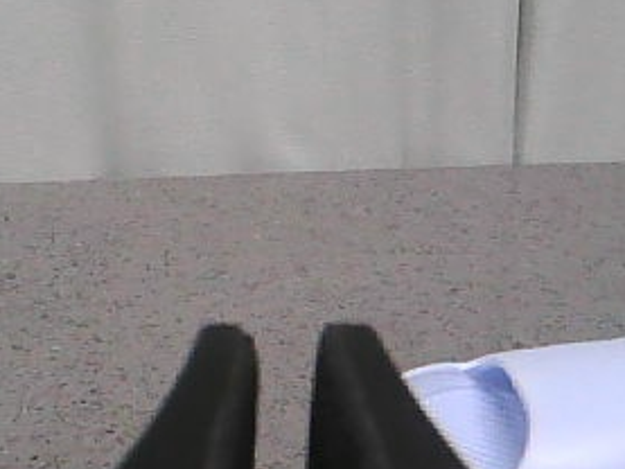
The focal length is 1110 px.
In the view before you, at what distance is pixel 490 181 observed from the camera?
26.48 inches

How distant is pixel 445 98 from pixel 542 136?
69mm

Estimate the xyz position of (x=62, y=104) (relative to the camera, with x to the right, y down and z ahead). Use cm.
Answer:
(-14.3, -7.4, 62.7)

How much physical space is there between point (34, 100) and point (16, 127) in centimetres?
1.9

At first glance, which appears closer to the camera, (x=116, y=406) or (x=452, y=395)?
(x=452, y=395)

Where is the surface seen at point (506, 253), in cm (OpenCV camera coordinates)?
(10.0, 0.9, 58.5)

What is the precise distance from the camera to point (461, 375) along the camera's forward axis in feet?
1.347

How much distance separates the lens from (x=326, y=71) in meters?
0.648

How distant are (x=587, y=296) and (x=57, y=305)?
0.250m

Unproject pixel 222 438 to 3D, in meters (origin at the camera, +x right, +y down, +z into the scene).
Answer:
(-0.007, 0.016, 0.090)

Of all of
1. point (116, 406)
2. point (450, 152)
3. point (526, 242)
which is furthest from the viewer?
point (450, 152)

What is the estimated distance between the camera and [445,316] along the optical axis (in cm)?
52.2

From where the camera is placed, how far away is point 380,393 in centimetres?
9.9

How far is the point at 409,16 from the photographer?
2.110ft

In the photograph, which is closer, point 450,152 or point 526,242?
point 526,242

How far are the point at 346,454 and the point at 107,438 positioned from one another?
1.153 feet

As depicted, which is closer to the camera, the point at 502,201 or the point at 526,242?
the point at 526,242

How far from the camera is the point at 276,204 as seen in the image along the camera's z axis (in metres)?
0.629

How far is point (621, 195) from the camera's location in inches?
26.10

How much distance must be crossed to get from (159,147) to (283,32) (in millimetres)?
101

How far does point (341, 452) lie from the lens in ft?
0.300

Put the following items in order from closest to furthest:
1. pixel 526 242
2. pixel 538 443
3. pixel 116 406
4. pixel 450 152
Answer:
pixel 538 443, pixel 116 406, pixel 526 242, pixel 450 152
